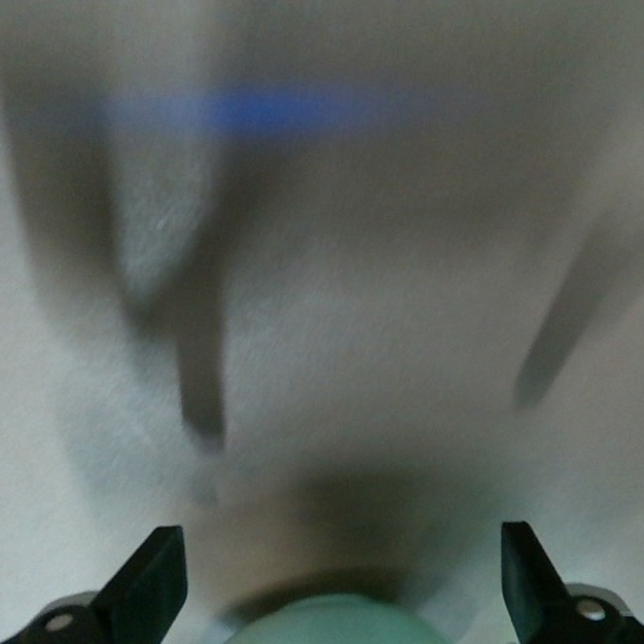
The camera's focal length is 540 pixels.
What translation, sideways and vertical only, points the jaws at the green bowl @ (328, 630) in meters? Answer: Left by 0.008 m / down by 0.054 m
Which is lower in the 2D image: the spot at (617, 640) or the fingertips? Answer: The spot at (617, 640)
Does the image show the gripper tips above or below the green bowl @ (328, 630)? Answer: Above
